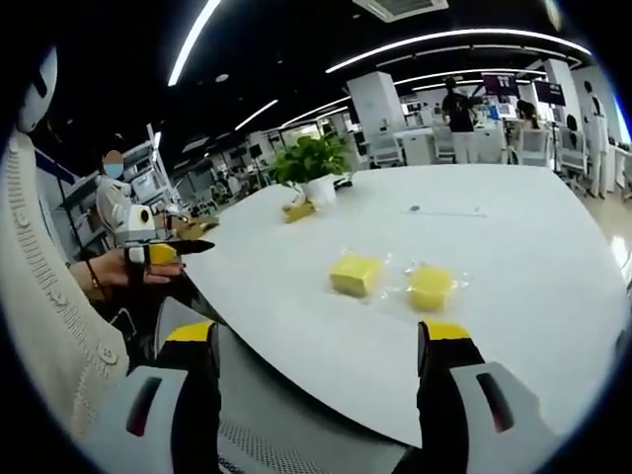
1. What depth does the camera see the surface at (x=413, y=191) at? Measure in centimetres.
Around 77.0 centimetres.
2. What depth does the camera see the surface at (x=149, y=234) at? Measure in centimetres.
Around 28.4 centimetres.
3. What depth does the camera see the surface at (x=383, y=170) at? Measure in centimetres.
Around 120.4 centimetres.
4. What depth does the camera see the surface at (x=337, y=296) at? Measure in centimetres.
Around 41.3 centimetres.
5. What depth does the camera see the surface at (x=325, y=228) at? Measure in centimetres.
Around 72.7 centimetres.
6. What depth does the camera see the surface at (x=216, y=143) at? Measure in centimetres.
Around 517.4 centimetres.
